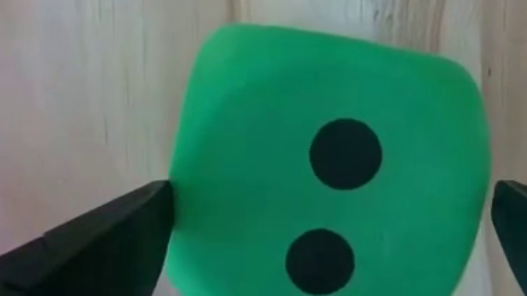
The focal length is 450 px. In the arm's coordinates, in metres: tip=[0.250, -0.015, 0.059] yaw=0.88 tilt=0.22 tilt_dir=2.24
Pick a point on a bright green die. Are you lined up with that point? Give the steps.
Bright green die: at (326, 191)
Where the gripper would land: (336, 197)
Offset right in the image: about -0.003 m
Offset up in the image: about 0.003 m
Image right, in the arm's axes = (cos(yaw), sin(yaw)) = (cos(0.88), sin(0.88)) = (0.637, 0.771)
Image up, in the arm's axes = (-sin(yaw), cos(yaw)) = (-0.771, 0.637)
Move = offset right * image right + offset up * image up = -0.003 * (0.637, 0.771) + 0.003 * (-0.771, 0.637) = (-0.004, 0.000) m
Goal = tip + move = (0.250, -0.015) + (-0.004, 0.000) = (0.246, -0.015) m
Distance to move = sqrt((-0.004)^2 + 0.000^2) = 0.004 m
Lined up (within 0.02 m)? 0.004 < 0.02, so yes
